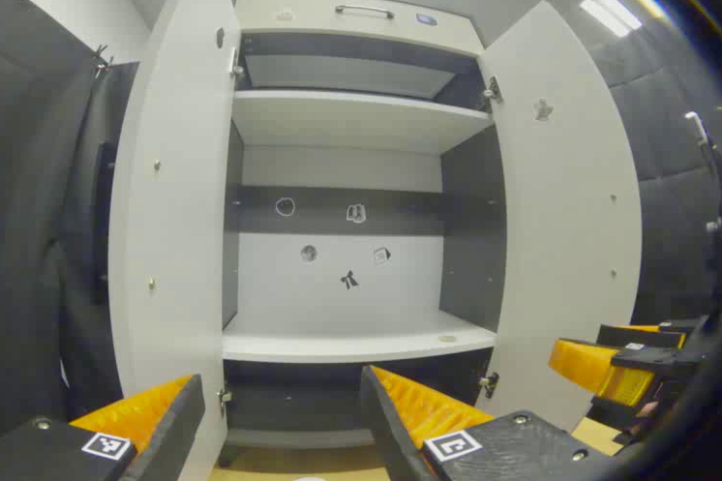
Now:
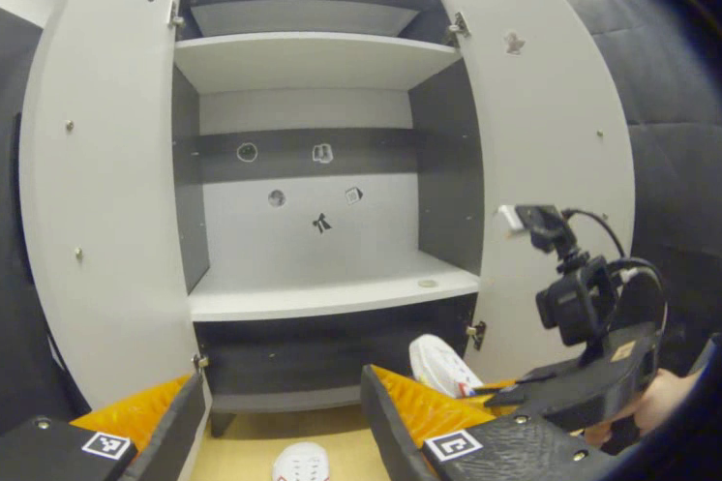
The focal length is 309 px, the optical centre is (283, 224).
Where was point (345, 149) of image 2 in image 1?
[377, 210]
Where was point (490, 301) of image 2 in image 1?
[504, 353]
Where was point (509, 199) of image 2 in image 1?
[528, 257]
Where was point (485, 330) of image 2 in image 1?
[497, 381]
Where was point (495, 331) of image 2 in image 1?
[506, 382]
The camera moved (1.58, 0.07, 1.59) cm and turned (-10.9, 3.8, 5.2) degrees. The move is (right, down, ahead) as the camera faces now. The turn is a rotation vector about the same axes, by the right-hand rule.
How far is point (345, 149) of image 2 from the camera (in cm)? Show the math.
Same point in image 1: (377, 210)
Lens distortion: too large to triangulate
Estimated depth ≈ 40.6 cm
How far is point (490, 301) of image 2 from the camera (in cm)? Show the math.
Same point in image 1: (504, 353)
Lens distortion: too large to triangulate
Estimated depth ≈ 26.3 cm
